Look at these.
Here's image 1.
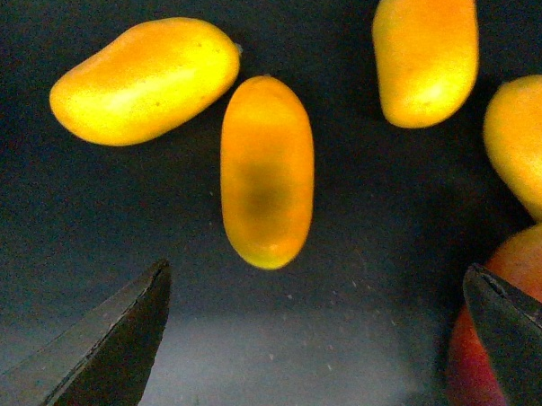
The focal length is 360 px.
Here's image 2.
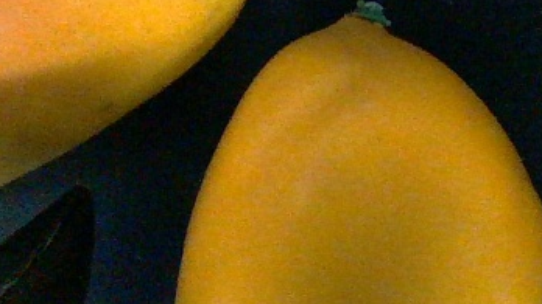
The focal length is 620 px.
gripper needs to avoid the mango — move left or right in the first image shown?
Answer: right
